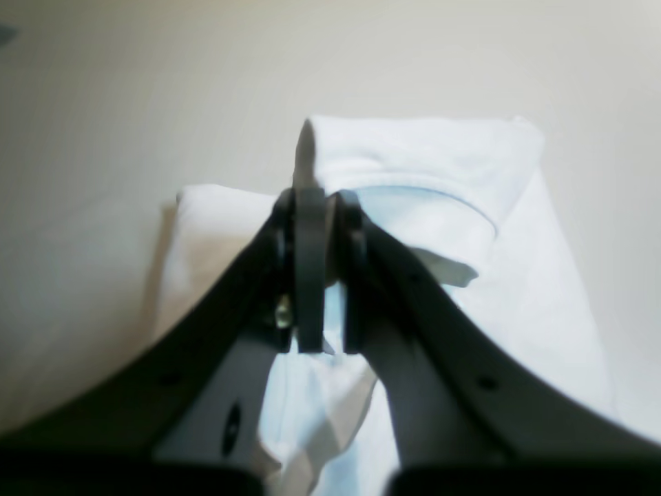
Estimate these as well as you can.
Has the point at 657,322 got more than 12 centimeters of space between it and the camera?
Yes
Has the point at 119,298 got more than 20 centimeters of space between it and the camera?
Yes
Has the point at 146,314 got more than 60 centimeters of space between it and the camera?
No
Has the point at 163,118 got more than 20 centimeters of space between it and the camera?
Yes
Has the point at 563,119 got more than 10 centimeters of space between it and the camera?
Yes
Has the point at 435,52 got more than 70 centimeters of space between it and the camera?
No
